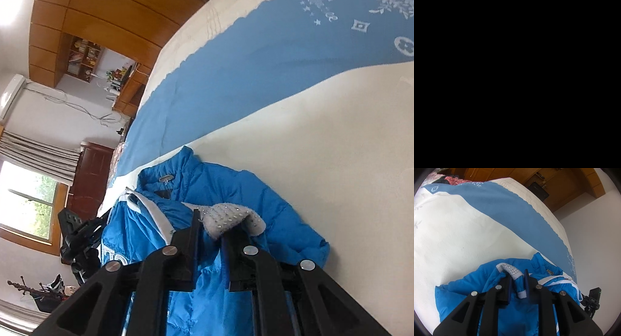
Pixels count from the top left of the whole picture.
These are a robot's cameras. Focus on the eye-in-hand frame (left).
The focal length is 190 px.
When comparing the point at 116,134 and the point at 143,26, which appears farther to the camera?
the point at 116,134

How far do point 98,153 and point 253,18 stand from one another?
2.64 meters

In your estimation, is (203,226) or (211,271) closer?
(203,226)

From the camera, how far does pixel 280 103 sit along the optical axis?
0.19 metres

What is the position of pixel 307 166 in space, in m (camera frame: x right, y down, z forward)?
(0.088, -0.001, 0.146)

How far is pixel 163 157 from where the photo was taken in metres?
0.37

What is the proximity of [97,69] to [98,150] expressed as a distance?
1.44 m

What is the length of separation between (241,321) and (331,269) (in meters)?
0.08

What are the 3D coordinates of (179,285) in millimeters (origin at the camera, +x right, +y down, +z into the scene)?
(-11, 47, 64)

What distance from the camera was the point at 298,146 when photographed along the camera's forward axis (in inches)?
6.22

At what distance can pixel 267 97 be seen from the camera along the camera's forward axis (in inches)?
8.02

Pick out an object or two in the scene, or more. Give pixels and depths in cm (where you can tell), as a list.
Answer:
- blue band (270, 61)
- cream cover (360, 173): 10.7 cm
- window (25, 203)
- jacket (285, 221): 12.9 cm

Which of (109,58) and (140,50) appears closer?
(140,50)

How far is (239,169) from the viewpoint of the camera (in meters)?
0.21

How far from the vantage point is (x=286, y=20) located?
0.681ft

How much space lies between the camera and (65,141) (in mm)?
2119

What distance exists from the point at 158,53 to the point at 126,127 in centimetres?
127.3

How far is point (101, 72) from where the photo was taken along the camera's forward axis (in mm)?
2497
